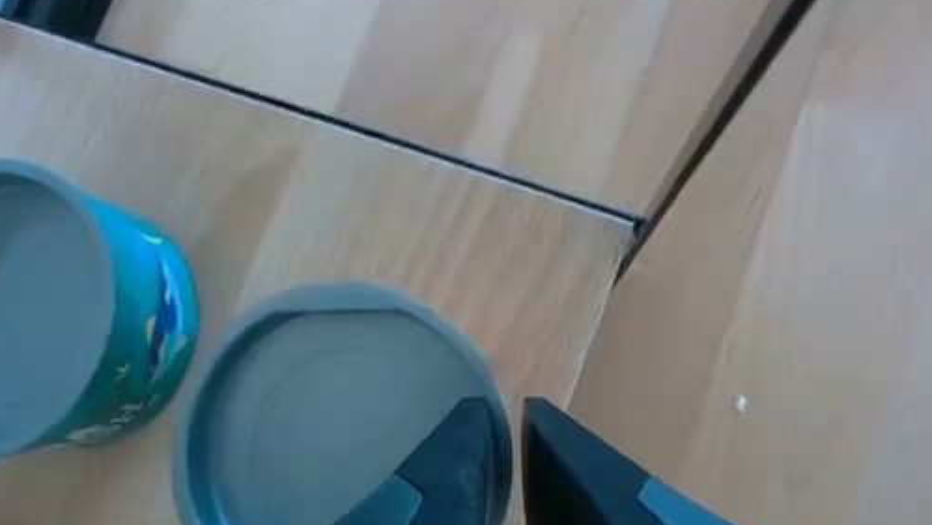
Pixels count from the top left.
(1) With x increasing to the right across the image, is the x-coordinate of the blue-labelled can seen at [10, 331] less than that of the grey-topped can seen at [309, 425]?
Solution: yes
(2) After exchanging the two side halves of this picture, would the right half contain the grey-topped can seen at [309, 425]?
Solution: yes
